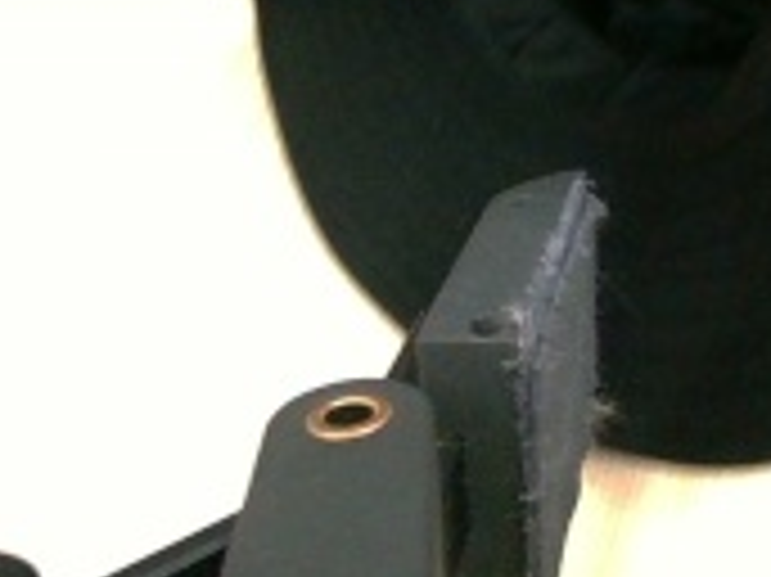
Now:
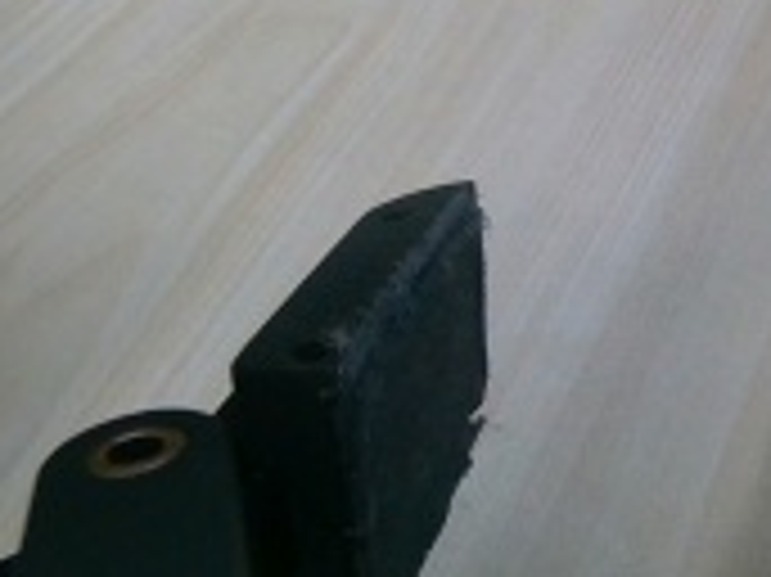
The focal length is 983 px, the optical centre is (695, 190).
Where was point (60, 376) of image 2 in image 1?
out of view
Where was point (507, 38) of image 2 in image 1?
hidden
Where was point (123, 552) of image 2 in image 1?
on the gripper
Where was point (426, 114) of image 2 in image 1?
hidden
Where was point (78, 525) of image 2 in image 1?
on the gripper
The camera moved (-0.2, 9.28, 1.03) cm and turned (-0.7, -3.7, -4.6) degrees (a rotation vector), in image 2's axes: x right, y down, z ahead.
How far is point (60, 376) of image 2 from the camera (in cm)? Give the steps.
Same point in image 1: out of view, so can't triangulate
Estimated depth ~ 18.3 cm
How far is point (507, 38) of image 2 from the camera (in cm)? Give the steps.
Same point in image 1: hidden, so can't triangulate
Estimated depth ~ 24.1 cm
